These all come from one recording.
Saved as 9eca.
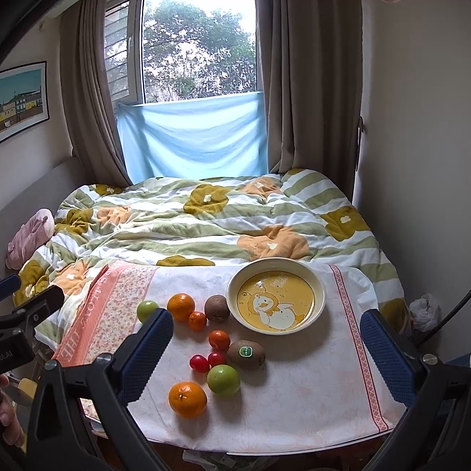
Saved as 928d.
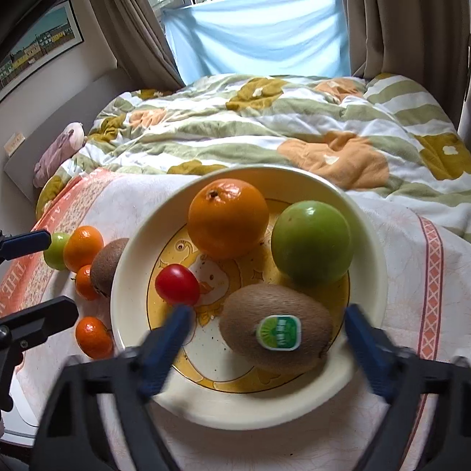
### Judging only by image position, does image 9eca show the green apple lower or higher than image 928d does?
Lower.

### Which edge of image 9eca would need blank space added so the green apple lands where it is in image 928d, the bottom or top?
Bottom.

